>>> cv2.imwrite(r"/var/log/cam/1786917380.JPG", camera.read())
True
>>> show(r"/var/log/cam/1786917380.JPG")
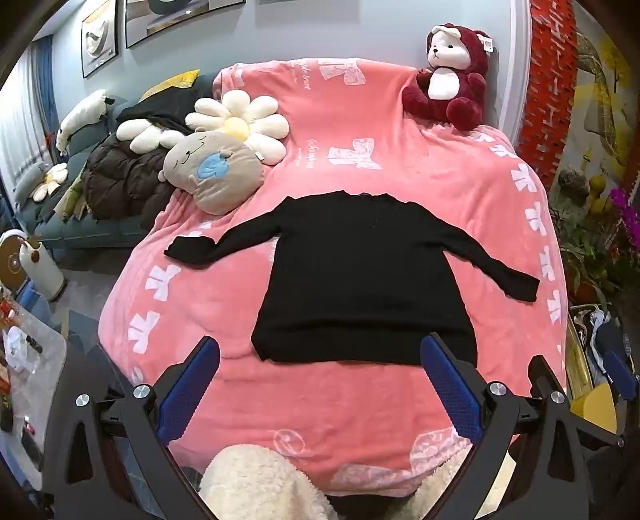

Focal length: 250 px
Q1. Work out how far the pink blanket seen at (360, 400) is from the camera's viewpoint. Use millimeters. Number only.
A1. 342

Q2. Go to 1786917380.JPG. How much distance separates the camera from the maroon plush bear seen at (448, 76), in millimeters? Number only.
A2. 775

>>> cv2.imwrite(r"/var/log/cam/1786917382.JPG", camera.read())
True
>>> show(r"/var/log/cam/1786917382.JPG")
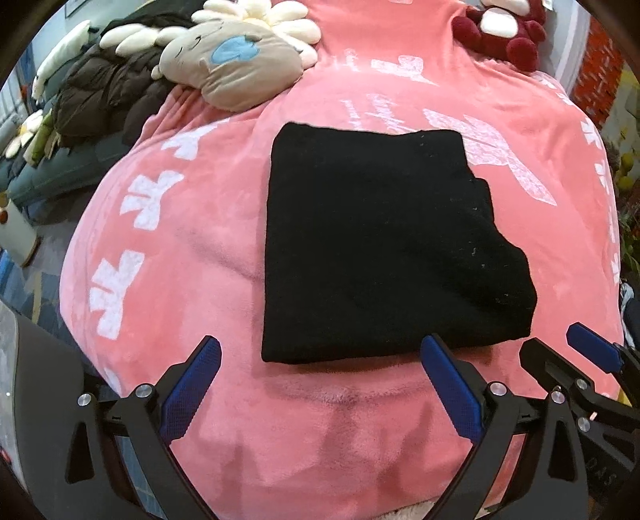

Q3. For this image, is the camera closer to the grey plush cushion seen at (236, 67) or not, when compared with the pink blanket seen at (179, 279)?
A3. No

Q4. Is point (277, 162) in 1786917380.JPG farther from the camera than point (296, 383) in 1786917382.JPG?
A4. Yes

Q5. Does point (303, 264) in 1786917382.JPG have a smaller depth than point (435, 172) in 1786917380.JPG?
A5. Yes

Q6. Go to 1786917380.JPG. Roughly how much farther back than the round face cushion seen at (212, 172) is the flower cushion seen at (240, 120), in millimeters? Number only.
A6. 274

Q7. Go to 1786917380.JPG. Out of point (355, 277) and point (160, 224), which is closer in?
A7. point (355, 277)

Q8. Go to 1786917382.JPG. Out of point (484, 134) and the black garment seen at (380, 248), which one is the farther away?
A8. point (484, 134)

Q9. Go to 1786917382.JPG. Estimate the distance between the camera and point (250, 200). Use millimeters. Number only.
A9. 262

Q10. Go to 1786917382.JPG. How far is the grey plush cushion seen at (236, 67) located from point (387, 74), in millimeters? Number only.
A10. 460

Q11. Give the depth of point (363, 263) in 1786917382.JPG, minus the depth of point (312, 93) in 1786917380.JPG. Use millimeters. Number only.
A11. -864

